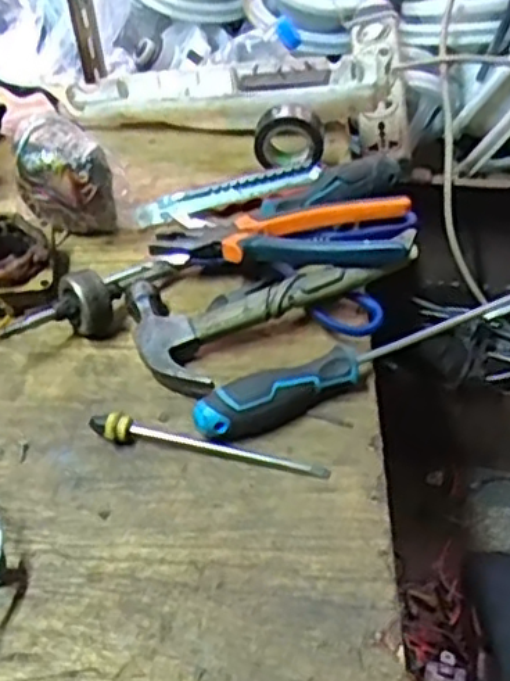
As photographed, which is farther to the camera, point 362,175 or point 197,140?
point 197,140

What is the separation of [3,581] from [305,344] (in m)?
0.262

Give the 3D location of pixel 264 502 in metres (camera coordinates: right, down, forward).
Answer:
(0.006, 0.101, 0.506)

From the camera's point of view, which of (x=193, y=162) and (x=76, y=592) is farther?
(x=193, y=162)

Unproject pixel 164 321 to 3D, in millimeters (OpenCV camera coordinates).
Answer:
(-64, -13, 578)

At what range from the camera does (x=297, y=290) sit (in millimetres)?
578

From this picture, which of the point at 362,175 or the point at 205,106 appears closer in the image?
the point at 362,175

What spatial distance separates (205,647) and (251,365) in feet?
0.678

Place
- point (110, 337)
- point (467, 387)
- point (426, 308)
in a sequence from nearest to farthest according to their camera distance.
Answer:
point (110, 337) < point (467, 387) < point (426, 308)

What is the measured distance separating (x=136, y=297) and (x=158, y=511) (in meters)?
0.169

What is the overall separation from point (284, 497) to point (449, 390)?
1.197 feet

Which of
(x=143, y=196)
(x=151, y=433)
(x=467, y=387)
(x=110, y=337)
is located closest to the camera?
(x=151, y=433)

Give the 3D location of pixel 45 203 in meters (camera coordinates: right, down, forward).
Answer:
(-0.166, -0.108, 0.652)

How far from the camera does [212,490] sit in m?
0.515

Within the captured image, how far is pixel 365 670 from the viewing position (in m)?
0.432

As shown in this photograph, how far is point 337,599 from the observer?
462 millimetres

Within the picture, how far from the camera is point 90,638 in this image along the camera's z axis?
1.474 ft

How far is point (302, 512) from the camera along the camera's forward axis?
50.2 cm

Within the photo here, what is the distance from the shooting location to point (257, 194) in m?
0.684

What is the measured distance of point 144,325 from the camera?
22.72 inches

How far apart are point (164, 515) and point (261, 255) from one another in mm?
205

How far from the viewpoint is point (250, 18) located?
0.920 m

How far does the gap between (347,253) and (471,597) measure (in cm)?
38.0
